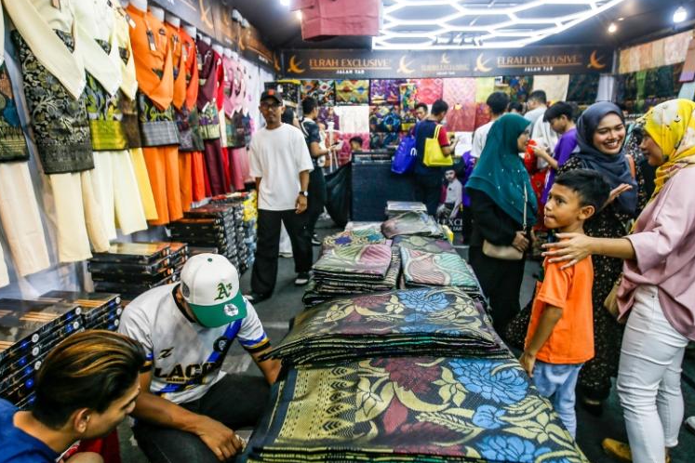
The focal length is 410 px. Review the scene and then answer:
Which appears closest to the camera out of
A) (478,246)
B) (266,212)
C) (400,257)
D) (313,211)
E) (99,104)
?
(400,257)

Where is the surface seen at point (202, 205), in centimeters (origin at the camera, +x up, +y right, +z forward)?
(25, -145, 395)

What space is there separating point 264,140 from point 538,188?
2.59m

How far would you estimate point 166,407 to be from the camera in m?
1.36

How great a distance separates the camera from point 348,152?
808 cm

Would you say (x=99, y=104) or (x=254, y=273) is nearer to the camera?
(x=99, y=104)

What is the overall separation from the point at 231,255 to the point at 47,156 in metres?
2.11

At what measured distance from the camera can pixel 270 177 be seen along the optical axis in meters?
3.50

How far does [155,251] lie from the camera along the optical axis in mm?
2606

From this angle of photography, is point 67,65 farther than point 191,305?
Yes

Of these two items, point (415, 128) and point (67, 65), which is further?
point (415, 128)

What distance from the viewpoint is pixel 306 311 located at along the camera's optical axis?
1.30 meters

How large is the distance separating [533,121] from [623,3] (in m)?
3.35

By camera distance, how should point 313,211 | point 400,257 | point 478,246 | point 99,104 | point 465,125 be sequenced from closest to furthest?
1. point 400,257
2. point 99,104
3. point 478,246
4. point 313,211
5. point 465,125

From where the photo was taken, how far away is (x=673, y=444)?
1736mm

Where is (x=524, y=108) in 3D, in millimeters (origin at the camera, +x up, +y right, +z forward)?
(1833, 2611, 6385)

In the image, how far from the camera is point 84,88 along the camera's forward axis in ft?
6.48

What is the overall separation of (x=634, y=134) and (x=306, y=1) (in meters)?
3.50

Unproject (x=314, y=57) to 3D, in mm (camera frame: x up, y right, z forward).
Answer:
(3292, -643, 7792)

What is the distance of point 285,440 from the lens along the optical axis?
27.6 inches

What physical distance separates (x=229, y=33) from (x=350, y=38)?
3.09m

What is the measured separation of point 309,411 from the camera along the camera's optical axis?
0.79 meters

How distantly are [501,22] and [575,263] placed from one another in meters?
6.62
